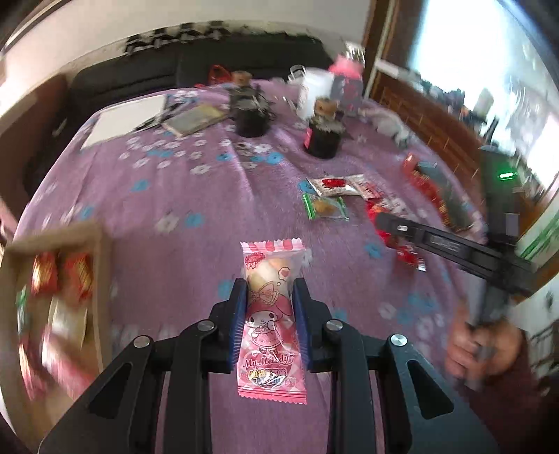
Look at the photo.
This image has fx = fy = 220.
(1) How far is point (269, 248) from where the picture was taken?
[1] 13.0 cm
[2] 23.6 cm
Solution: [1]
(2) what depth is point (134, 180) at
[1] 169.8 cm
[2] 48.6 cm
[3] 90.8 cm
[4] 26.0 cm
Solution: [4]
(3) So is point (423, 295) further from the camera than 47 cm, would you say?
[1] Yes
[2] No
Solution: [2]
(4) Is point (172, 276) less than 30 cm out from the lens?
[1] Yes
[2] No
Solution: [1]
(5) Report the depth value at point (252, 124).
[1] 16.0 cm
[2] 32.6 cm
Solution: [2]
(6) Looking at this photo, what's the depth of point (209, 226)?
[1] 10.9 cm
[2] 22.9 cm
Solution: [2]
